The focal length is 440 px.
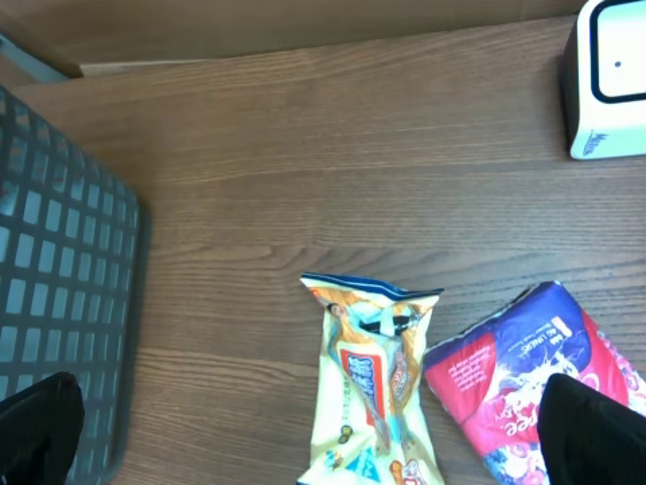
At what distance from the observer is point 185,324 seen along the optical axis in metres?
0.49

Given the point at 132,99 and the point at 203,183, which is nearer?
the point at 203,183

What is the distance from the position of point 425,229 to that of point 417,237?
0.038 feet

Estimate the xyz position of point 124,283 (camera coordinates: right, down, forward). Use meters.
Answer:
(-0.215, 0.044, 0.463)

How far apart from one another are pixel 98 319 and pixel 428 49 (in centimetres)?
45.7

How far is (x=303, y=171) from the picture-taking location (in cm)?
50.2

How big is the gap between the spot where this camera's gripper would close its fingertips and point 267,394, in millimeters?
379

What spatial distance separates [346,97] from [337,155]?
7.3 cm

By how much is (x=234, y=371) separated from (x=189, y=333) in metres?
0.07

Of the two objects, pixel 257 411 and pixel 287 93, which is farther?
pixel 287 93

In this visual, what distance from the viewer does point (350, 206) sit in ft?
1.56

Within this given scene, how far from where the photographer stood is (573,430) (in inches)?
3.10

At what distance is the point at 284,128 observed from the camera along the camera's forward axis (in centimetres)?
52.3

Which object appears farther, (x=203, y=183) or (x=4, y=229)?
(x=203, y=183)

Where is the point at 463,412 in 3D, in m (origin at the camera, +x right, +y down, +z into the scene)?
(0.111, 0.135, 0.350)

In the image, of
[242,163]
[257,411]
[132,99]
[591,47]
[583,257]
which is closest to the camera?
[591,47]

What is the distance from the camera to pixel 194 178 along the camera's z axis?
53.9 cm

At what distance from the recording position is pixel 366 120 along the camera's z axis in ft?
1.63

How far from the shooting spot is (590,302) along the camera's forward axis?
15.61 inches

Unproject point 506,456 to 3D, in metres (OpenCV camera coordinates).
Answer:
(0.139, 0.162, 0.335)

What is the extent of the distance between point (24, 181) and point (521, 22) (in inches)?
20.09

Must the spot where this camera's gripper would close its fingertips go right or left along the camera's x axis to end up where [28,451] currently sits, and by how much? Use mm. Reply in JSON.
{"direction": "left", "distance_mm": 48}

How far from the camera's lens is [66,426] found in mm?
88

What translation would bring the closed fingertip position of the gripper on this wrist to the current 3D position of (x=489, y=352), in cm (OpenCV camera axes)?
(13.7, 5.3, 25.8)

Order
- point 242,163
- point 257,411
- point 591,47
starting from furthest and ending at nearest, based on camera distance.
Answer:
point 242,163 → point 257,411 → point 591,47

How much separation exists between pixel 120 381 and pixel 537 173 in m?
0.48

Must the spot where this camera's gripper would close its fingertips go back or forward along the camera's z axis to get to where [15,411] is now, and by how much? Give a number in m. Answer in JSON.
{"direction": "back", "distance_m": 0.022}
